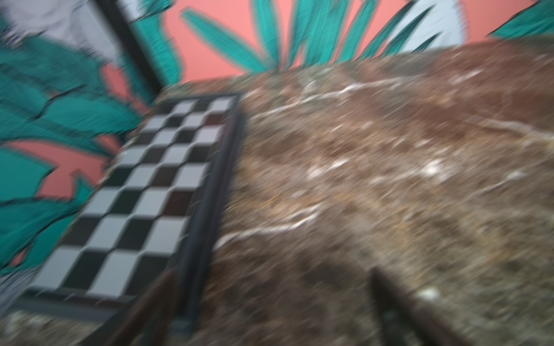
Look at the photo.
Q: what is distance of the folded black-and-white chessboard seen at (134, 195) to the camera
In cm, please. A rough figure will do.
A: 19 cm
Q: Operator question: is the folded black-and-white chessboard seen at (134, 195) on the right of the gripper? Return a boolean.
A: false
